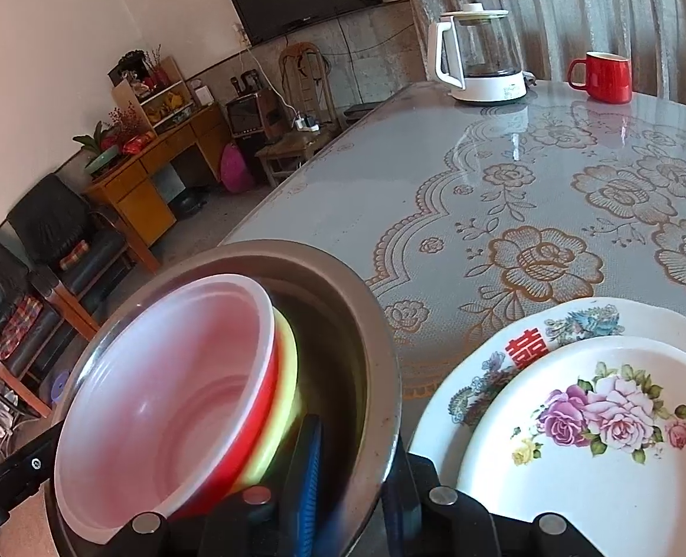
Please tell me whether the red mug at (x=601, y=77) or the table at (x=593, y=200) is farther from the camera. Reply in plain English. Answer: The farther one is the red mug.
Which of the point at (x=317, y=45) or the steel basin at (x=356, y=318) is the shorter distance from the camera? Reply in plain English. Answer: The steel basin at (x=356, y=318) sits closer.
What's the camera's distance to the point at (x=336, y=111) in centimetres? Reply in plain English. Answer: The camera is 212.4 centimetres from the point at (x=336, y=111).
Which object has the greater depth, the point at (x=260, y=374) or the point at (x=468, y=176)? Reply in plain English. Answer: The point at (x=468, y=176), it's more distant.
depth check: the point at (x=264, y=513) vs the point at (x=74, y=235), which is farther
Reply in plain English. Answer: That's the point at (x=74, y=235).
